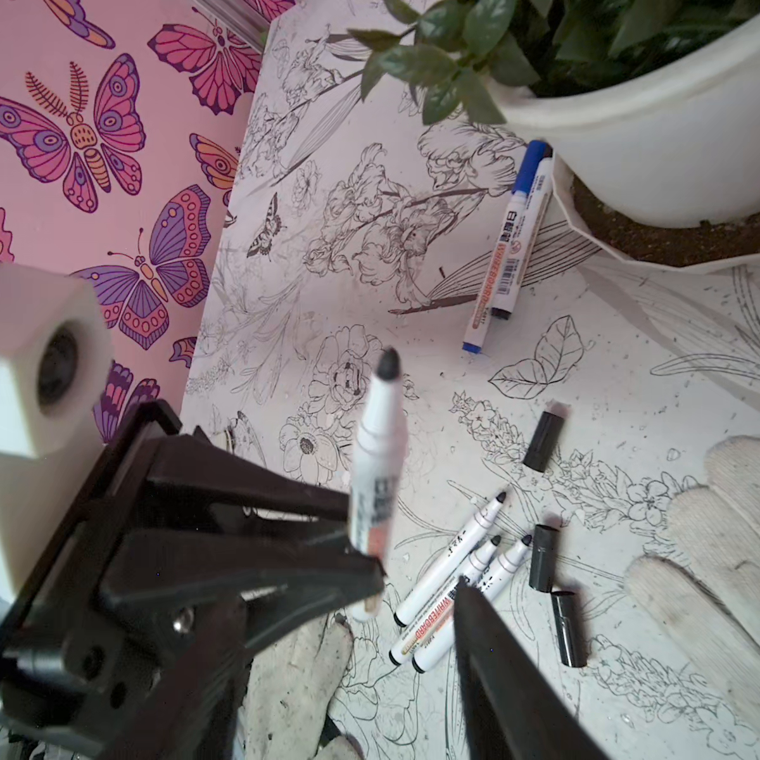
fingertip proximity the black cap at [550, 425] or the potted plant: The potted plant.
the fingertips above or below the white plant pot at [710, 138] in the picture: Below.
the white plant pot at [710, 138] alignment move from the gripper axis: 13.8 cm to the right, 8.8 cm up.
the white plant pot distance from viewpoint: 16.0 cm.
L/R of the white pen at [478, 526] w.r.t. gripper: Right.
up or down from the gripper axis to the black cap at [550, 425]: Down.
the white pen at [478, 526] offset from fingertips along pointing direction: 14.7 cm.
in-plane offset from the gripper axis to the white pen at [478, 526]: 9.0 cm to the right, 12.7 cm down.
